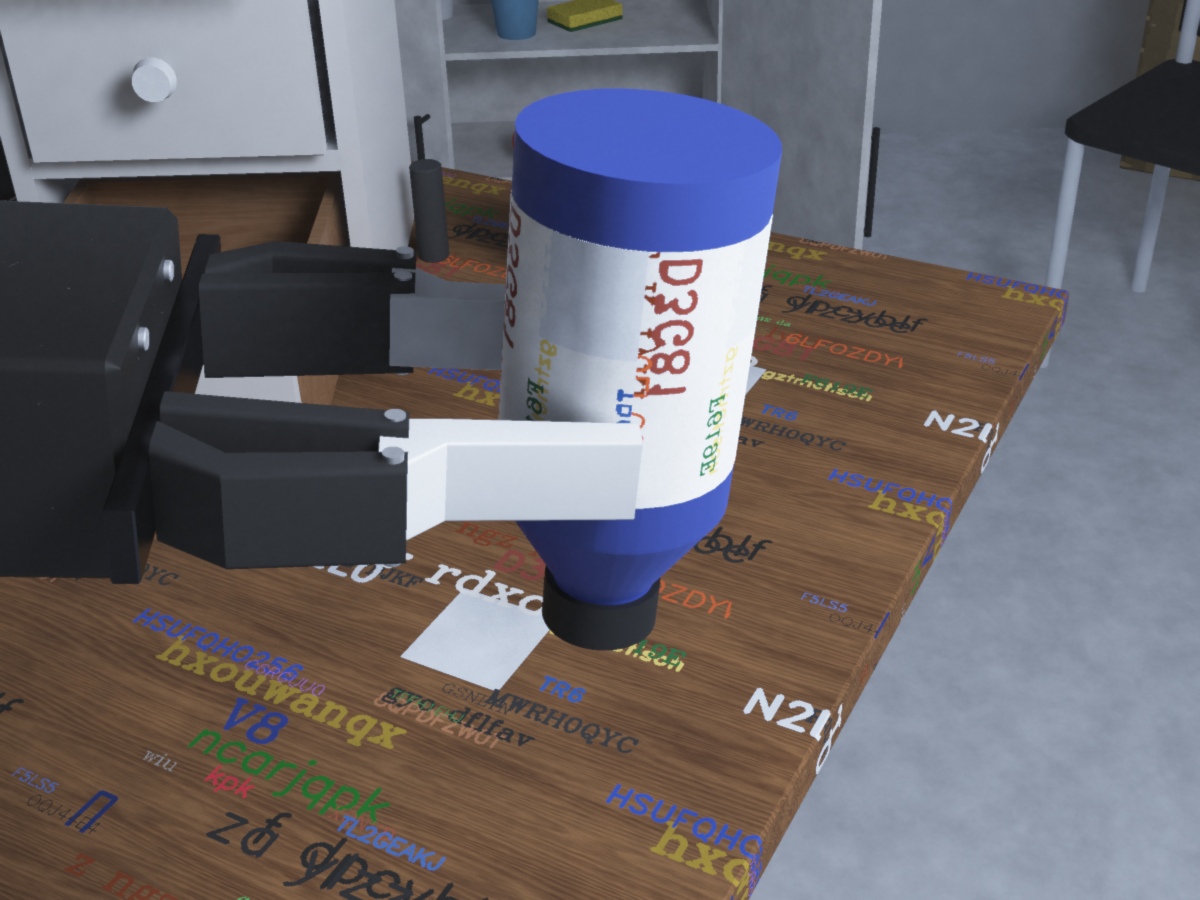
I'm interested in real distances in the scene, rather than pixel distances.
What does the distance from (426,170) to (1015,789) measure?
3.749 feet

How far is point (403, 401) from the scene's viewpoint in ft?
3.379

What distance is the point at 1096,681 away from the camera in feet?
6.578

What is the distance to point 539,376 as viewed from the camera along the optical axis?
1.078ft

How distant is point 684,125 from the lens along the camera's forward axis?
12.86 inches

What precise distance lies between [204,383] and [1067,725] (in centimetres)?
141.5

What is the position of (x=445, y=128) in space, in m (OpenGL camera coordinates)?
(-0.225, 0.469, -2.169)

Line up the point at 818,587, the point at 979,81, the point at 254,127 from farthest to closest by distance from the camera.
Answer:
1. the point at 979,81
2. the point at 254,127
3. the point at 818,587

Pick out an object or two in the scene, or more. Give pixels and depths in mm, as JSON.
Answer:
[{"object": "bottle", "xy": [634, 324], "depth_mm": 313}]

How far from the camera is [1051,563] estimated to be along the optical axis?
221.7 cm

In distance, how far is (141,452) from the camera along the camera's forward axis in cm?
30.2

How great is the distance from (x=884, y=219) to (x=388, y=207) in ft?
7.379

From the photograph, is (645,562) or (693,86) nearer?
(645,562)

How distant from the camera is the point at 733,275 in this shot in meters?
0.316

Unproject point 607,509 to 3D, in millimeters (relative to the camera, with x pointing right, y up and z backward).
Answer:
(2, -13, -327)

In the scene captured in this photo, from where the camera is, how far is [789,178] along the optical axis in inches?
87.37

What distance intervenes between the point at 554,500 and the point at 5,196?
1149mm

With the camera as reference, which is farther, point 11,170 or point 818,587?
point 11,170
